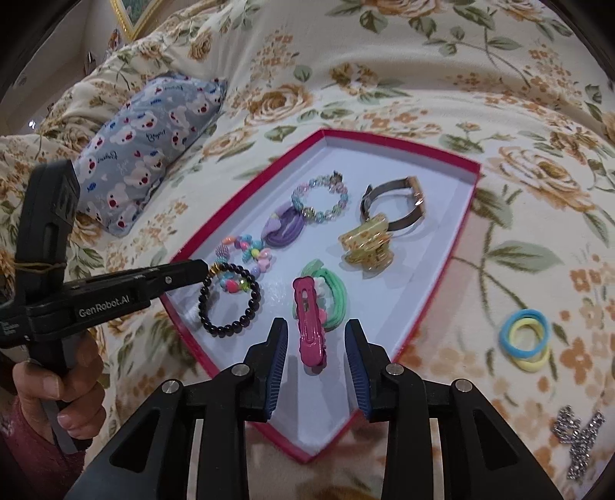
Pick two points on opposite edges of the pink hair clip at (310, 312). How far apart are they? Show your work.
Real size ≈ 5.8 cm
Opposite edges: (307, 276), (316, 366)
Size in the image = √((316 − 307)² + (366 − 276)²) = 90 px
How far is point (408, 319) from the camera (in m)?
0.15
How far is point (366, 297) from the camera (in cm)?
16.7
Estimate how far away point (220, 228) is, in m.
0.24
